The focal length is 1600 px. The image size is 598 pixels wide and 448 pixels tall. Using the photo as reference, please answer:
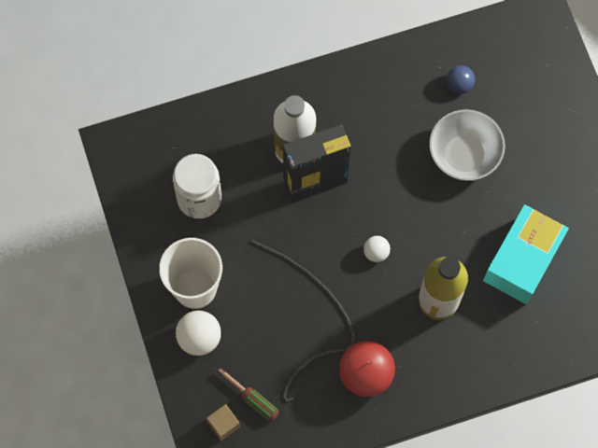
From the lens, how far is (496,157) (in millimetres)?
2477

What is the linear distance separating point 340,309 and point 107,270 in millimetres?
827

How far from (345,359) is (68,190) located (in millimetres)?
1019

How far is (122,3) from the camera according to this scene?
3.299 meters

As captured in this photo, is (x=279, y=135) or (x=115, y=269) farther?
(x=115, y=269)

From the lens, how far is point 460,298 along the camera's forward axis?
2.341 meters

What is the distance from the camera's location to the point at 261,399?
236.4 cm

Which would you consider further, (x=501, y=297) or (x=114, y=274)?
(x=114, y=274)

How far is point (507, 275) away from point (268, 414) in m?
0.412

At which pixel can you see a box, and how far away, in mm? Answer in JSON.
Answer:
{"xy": [525, 254], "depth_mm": 2391}

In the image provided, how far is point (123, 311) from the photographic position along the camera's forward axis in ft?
10.168

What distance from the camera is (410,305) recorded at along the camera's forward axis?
243.0 cm

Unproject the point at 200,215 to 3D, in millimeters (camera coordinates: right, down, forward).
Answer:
(-151, -14, 2449)

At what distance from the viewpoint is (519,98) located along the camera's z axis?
253.4 cm

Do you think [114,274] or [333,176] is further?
[114,274]

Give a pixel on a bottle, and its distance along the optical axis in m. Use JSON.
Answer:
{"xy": [442, 287], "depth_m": 2.289}

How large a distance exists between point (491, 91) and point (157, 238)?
1.896 feet

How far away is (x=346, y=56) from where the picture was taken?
2555 millimetres

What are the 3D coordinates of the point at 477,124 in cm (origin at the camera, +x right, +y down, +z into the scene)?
(28.0, -15.6, 249.7)
